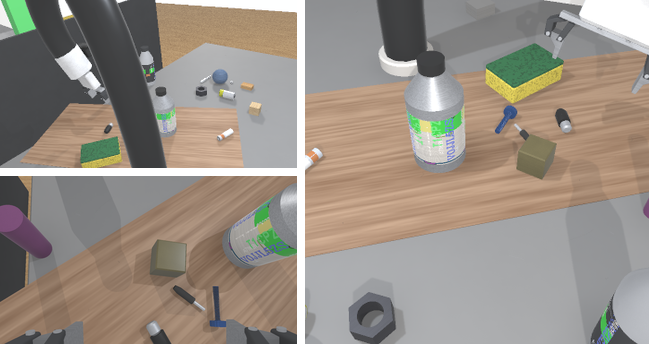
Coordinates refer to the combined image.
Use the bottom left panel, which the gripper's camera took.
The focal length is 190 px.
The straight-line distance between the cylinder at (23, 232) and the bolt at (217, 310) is 221 mm.
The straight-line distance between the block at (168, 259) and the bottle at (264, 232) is 104 mm.
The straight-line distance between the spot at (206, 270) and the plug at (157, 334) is 108 mm.
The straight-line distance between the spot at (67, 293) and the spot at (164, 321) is 118 mm.
